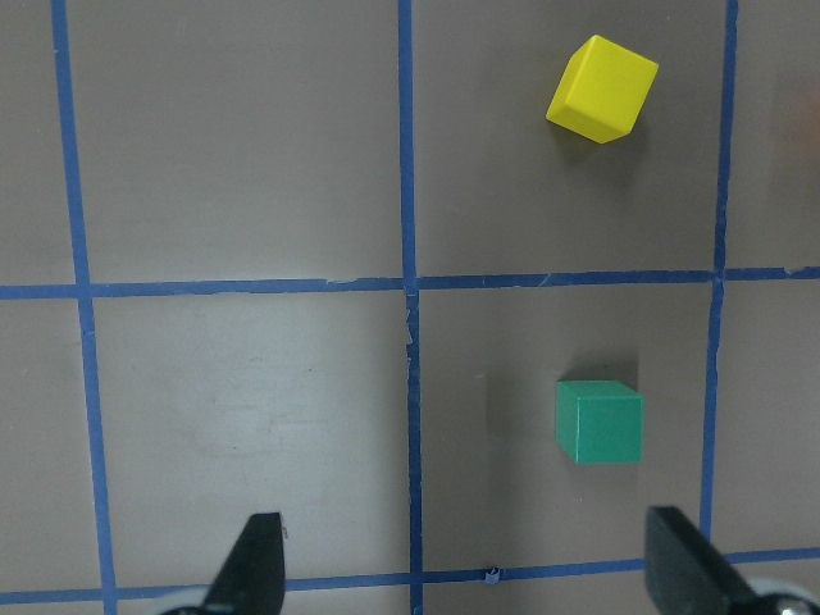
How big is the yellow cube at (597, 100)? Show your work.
True size ~ 6.4 cm
Edges: (582, 136), (622, 46)
Apparent size = sqrt((622 - 582)**2 + (136 - 46)**2) = 98 px
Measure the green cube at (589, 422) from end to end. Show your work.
True size ~ 6.5 cm
Edges: (555, 422), (643, 422)
Apparent size = 643 - 555 = 88 px
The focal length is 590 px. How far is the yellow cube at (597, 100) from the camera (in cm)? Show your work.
Distance from the camera = focal length * true size / apparent size = 590 * 6.4 / 98 = 38.5 cm
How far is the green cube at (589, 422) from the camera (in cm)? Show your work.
Distance from the camera = focal length * true size / apparent size = 590 * 6.5 / 88 = 43.6 cm
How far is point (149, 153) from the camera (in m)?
0.424
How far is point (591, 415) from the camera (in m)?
0.421
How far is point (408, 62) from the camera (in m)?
0.429
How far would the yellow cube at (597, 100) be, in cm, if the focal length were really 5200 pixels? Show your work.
Distance from the camera = focal length * true size / apparent size = 5200 * 6.4 / 98 = 339.6 cm
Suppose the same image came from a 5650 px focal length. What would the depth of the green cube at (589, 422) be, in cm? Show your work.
Distance from the camera = focal length * true size / apparent size = 5650 * 6.5 / 88 = 417.3 cm
